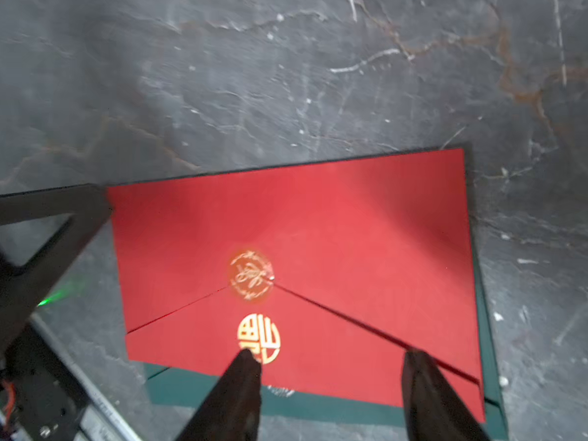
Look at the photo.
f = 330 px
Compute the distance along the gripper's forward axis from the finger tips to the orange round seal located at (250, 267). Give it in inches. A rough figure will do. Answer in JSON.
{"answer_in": 3}
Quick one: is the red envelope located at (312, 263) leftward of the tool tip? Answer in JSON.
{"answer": true}
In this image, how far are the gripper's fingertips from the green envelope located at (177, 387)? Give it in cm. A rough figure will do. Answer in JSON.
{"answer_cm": 17}
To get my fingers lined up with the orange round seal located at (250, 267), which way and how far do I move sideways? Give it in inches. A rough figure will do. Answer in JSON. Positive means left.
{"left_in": 2}
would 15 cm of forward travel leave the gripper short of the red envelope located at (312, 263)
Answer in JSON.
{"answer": false}
